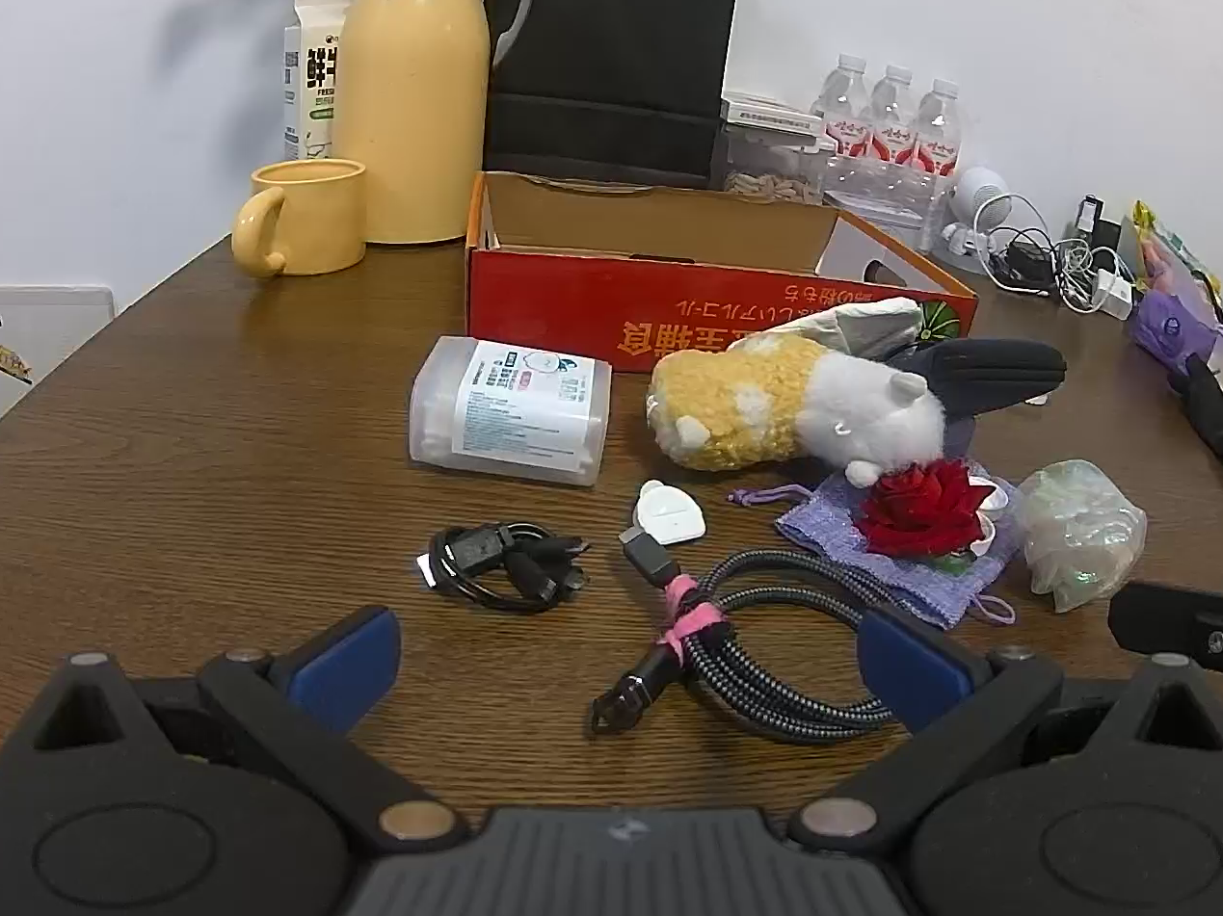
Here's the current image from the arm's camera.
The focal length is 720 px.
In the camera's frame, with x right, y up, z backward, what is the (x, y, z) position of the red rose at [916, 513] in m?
(0.116, -0.033, -0.275)

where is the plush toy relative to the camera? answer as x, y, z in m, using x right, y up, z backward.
(0.065, 0.016, -0.315)

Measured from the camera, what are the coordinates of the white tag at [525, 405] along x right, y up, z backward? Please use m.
(-0.042, 0.012, -0.291)

